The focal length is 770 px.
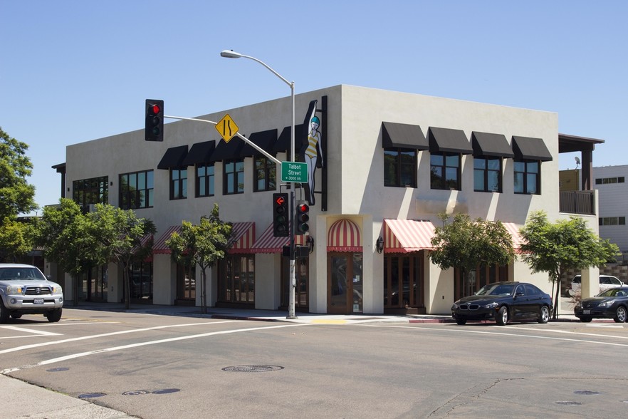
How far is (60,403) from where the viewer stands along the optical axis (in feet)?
35.5

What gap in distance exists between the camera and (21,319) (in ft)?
90.4

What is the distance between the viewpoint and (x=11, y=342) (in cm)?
1916

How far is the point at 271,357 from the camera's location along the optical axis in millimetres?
15680

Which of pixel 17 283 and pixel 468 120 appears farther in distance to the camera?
pixel 468 120

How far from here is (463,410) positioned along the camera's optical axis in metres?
9.89

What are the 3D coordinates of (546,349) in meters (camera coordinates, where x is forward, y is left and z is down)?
(17.80, -5.41, 3.25)

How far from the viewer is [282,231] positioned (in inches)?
1088

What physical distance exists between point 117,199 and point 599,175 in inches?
1579

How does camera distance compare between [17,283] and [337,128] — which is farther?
[337,128]

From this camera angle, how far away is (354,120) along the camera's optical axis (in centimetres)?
3161

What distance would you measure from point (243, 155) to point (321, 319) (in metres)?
9.38

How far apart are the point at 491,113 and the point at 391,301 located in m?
10.2

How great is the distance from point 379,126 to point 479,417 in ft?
77.6

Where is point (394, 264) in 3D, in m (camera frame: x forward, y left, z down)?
(32.72, -3.42, 2.33)

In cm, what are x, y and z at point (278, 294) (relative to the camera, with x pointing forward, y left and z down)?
(3444, 162, 383)

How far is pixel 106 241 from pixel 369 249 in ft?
45.2

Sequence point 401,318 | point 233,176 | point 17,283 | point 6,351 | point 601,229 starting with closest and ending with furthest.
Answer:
point 6,351 < point 17,283 < point 401,318 < point 233,176 < point 601,229

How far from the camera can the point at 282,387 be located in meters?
11.9

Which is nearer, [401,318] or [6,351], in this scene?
[6,351]

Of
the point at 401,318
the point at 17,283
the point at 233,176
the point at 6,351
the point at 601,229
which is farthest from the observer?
the point at 601,229

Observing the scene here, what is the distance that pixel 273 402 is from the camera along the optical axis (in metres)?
10.6

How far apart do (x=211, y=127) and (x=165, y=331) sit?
16.9 meters
